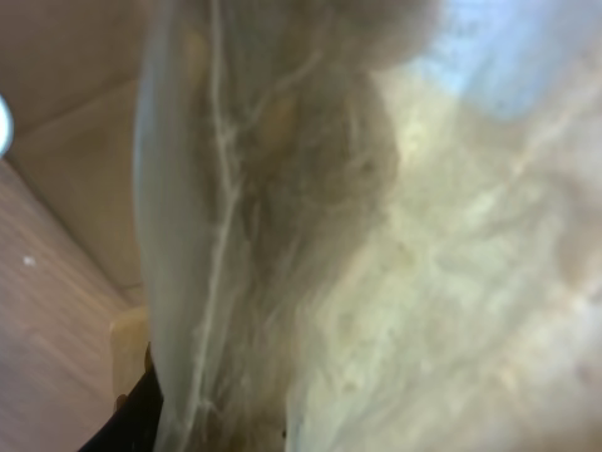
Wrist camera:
Between point 113,305 and point 137,430, what's closest to the camera? Reply in plain English.
Of point 113,305 and point 137,430, the one in front from the camera's view is point 137,430.
How far is point 64,143 from where the picture was taken? Report lengths in inches. Reply in plain English.
Point 64,143 appears at a camera distance of 10.2 inches.
If I'm looking through this camera, how far away is point 9,177? Report lengths in inches. Reply in plain English.
In this image, the depth of point 9,177 is roughly 10.1 inches.
Guess how far point 38,132 is from the lens. Report lengths in inches. Reply in plain English.
In camera coordinates, point 38,132 has a depth of 10.0 inches.
Looking at this photo, what's the depth of point 40,50? Report lengths in inches. Reply in plain English.
Point 40,50 lies at roughly 9.1 inches from the camera.
Would you say point 43,353 lies more than 20 inches from where the camera is? (yes/no)
no
